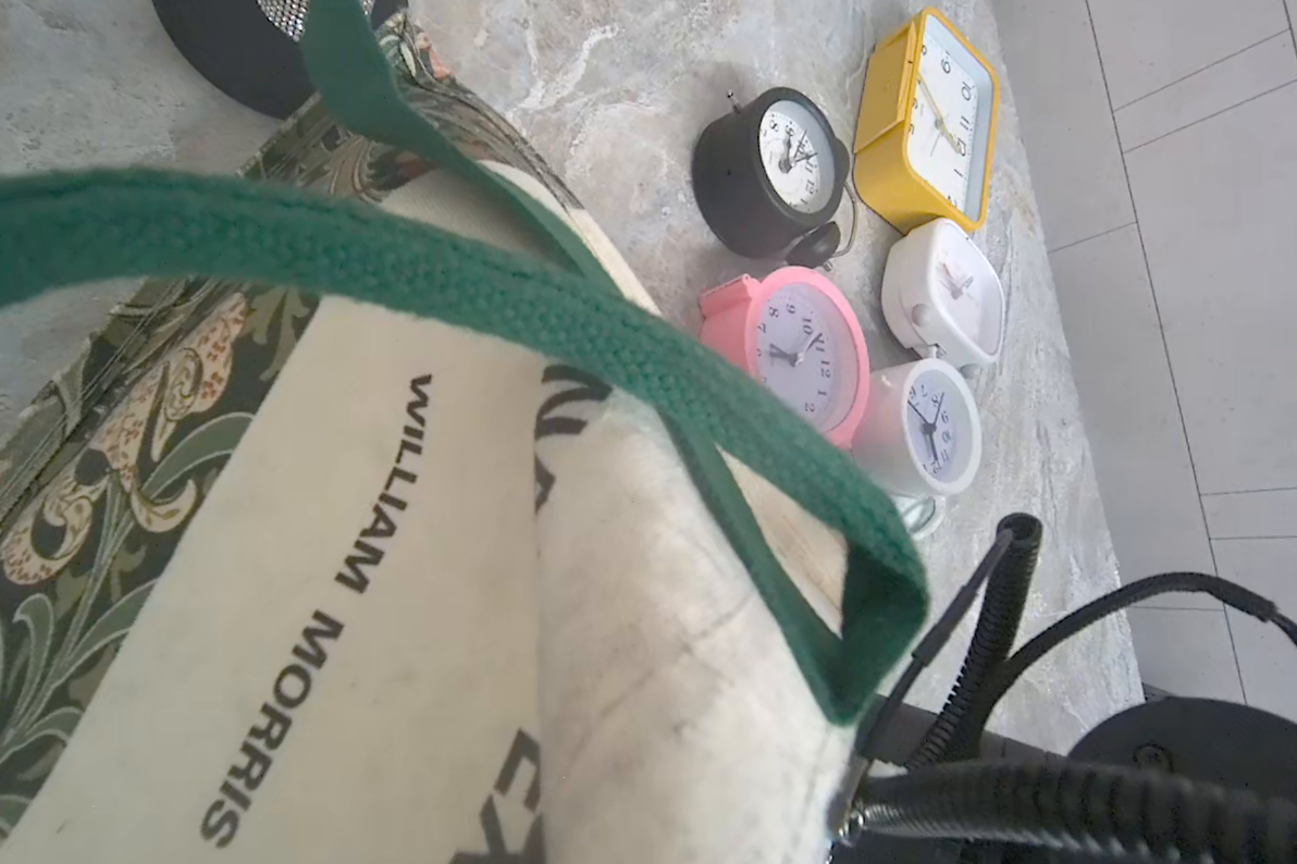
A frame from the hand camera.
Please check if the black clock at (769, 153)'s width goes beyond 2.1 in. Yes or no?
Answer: yes
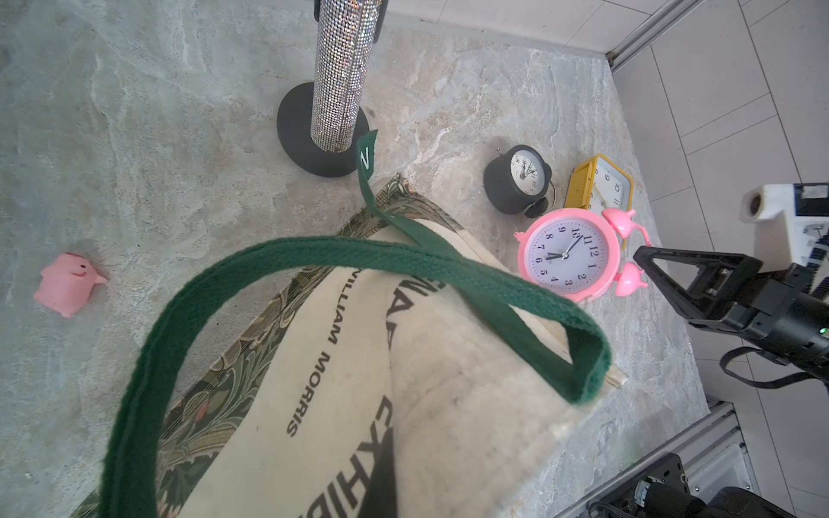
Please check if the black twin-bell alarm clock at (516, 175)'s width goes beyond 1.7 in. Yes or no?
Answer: yes
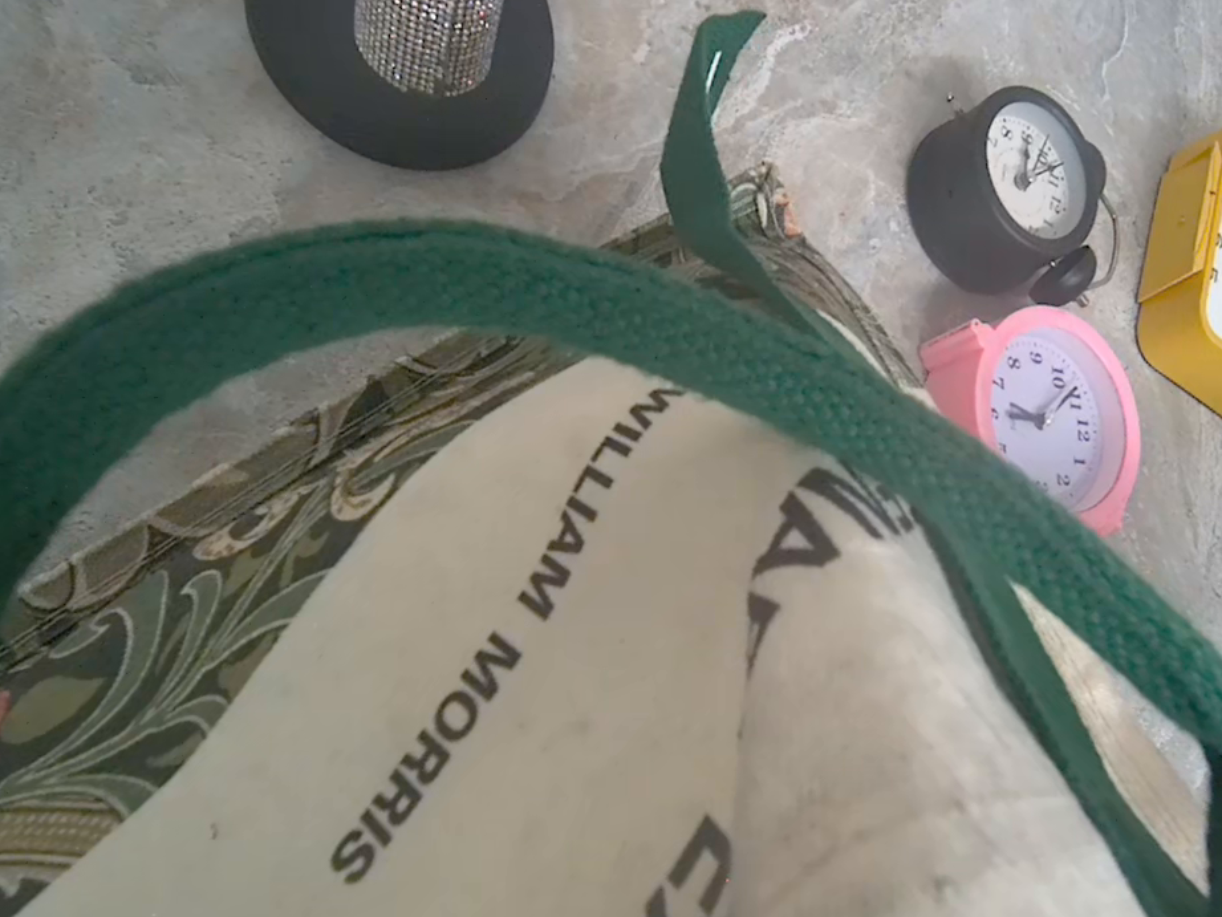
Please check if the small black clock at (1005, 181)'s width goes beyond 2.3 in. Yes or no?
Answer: yes
